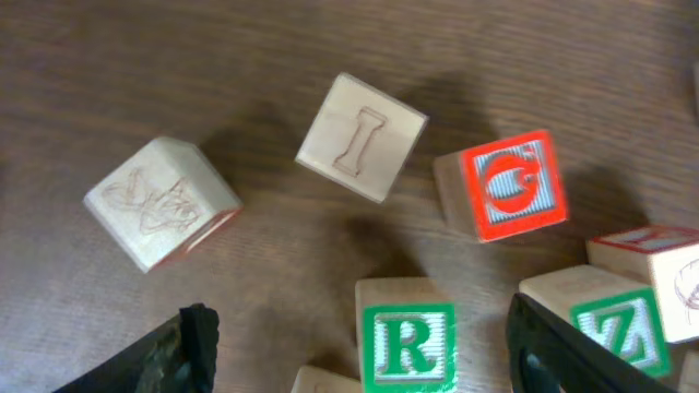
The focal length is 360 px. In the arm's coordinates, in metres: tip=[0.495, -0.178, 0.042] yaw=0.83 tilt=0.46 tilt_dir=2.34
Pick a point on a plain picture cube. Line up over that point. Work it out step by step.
Plain picture cube: at (162, 202)
Spot straight below the gripper: (343, 280)
Offset right in the image ~ -0.059 m
Offset up in the image ~ 0.032 m
Image right, in the arm's axes = (cos(yaw), sin(yaw)) = (cos(0.83), sin(0.83)) = (0.675, 0.738)
Image up, in the arm's axes = (-sin(yaw), cos(yaw)) = (-0.738, 0.675)
Move = offset right * image right + offset up * image up = -0.059 * (0.675, 0.738) + 0.032 * (-0.738, 0.675) = (-0.063, -0.022) m
New position = tip + move = (0.495, -0.178) + (-0.063, -0.022) = (0.432, -0.200) m
Distance to move = sqrt((-0.063)**2 + (-0.022)**2) = 0.067 m
Lined up before the move (within 0.02 m)? 0.067 >= 0.02, so no
